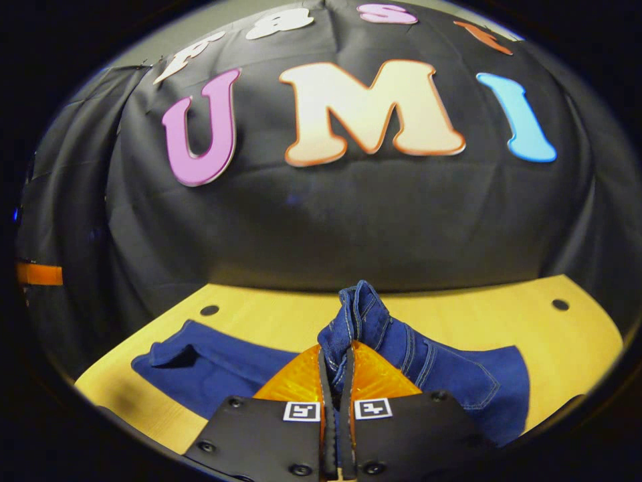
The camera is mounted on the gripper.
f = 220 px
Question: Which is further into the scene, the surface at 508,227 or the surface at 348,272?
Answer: surface at 348,272

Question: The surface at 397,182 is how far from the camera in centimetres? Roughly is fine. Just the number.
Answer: 40

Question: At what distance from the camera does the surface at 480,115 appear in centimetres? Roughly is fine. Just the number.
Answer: 29

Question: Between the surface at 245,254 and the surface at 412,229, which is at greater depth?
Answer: surface at 245,254

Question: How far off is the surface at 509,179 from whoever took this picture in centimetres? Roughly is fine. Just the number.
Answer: 32

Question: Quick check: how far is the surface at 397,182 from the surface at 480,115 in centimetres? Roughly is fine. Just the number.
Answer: 28

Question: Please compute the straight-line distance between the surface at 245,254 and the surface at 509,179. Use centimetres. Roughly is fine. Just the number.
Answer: 77

